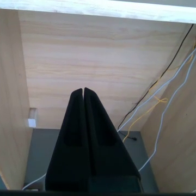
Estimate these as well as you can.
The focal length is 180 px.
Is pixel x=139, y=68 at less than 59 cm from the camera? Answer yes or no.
no
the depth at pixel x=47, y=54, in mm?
761 mm
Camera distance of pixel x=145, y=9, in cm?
23.2 cm
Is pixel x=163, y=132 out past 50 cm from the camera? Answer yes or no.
yes
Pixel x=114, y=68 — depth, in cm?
87.8 cm
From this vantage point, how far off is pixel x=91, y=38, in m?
0.752 m
